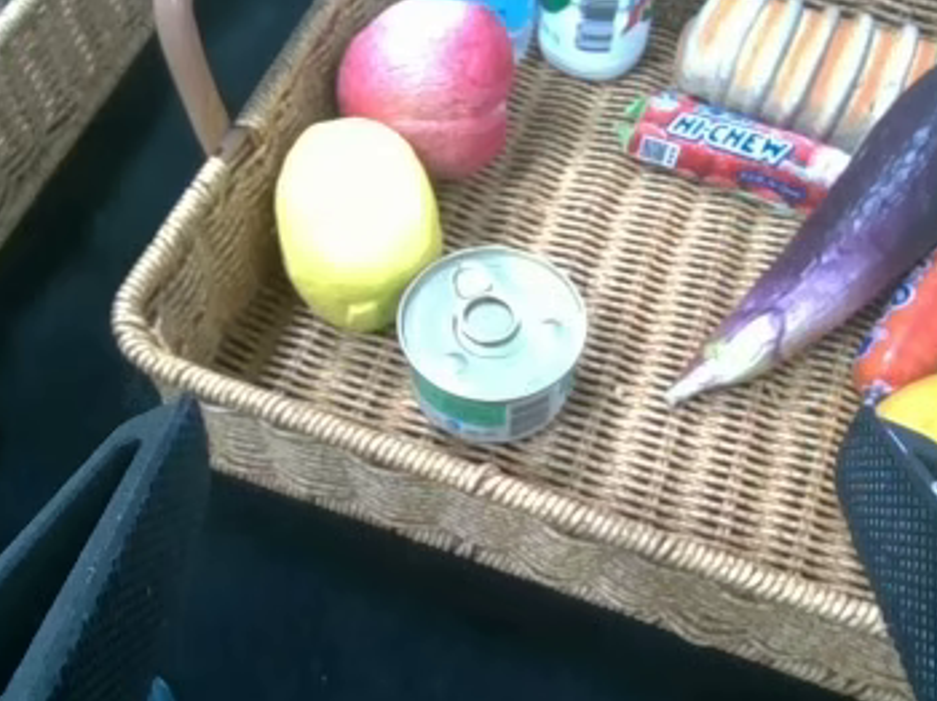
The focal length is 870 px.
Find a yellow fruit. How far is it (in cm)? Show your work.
Location: (352, 199)
Endpoints: (358, 119), (358, 330)
Apparent size = 330 - 119 = 211 px
True size ≈ 7.8 cm
Distance = focal length × true size / apparent size = 870 × 7.8 / 211 = 32.2 cm
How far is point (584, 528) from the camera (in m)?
0.249
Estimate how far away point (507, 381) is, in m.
0.299
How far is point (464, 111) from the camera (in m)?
0.337
